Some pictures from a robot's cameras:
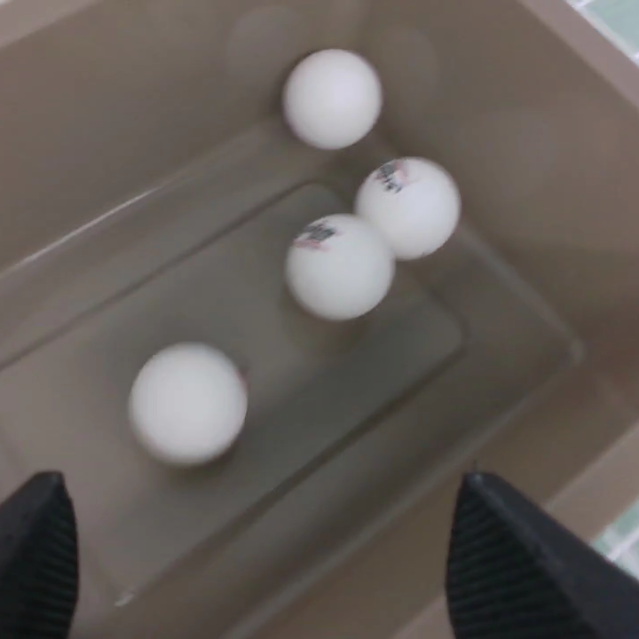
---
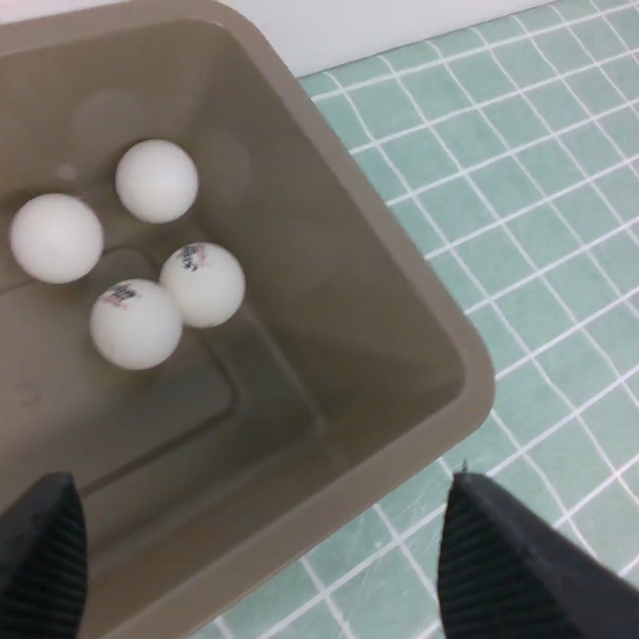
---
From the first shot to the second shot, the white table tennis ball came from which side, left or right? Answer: right
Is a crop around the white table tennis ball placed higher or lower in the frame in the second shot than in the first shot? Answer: lower
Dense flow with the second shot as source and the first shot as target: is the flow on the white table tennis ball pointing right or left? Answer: right
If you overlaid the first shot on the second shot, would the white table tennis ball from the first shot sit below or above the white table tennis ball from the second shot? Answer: above
